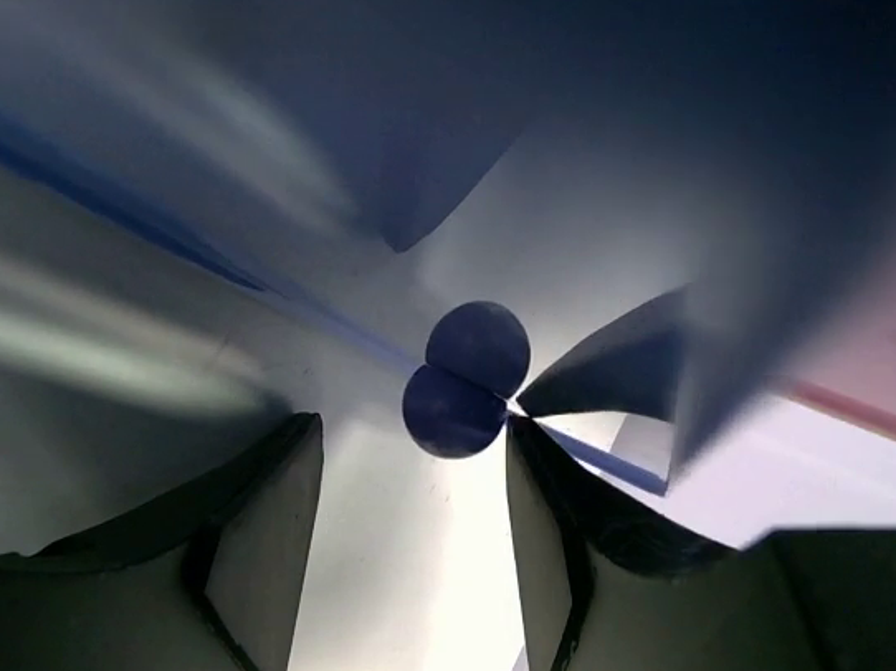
The estimated depth of the round blue knob located at 453,410 from the camera is 13.5 cm.
To grasp the round blue knob located at 453,410, the gripper must open about 2.1 cm.
